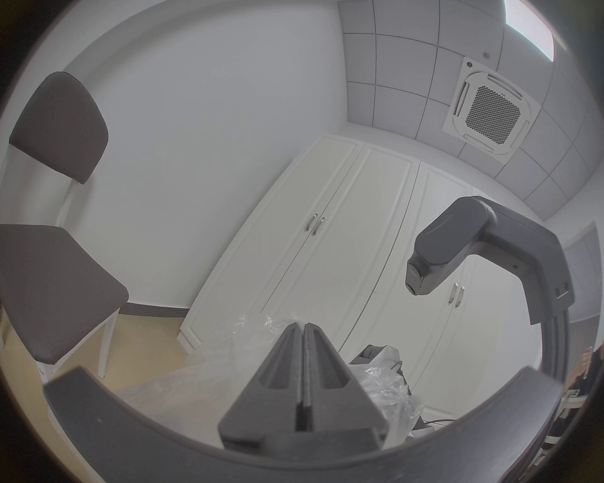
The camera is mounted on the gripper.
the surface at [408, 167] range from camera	853 mm.
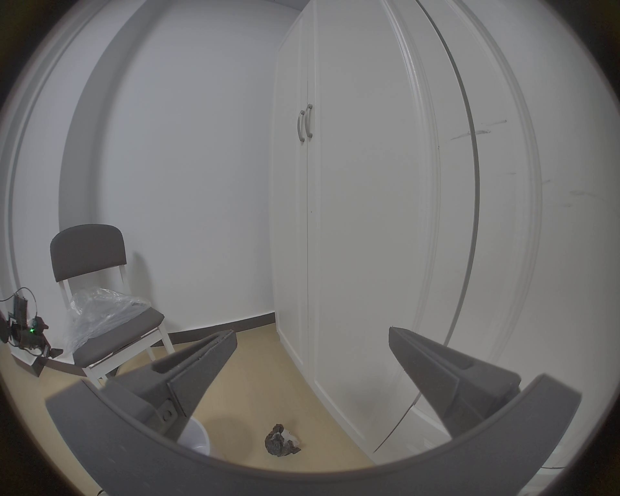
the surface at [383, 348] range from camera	279 mm.
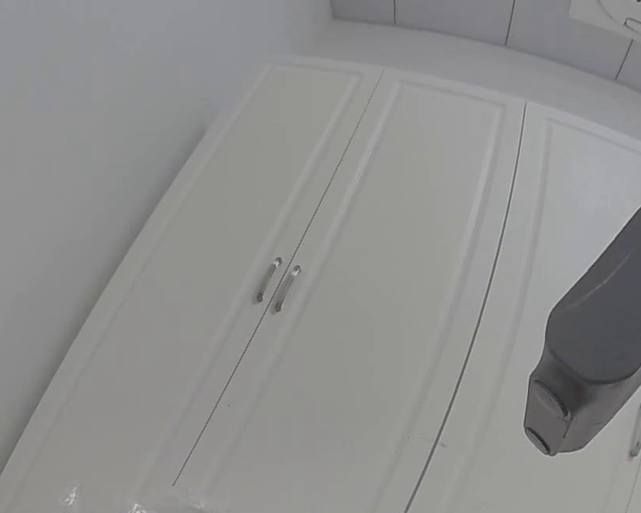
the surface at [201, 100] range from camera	1337 mm.
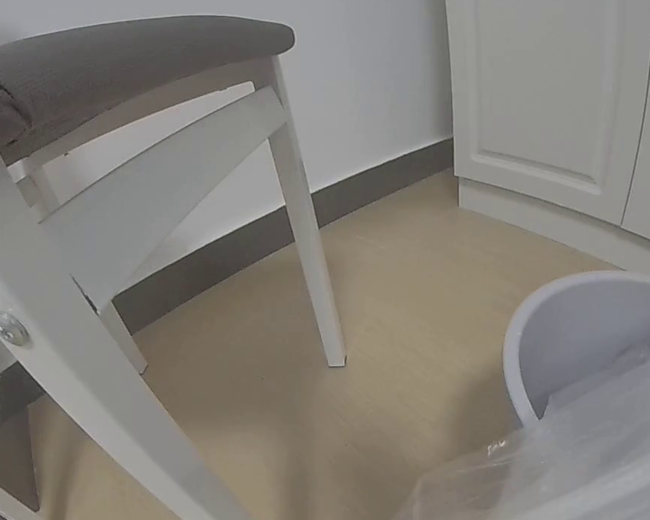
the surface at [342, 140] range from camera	958 mm.
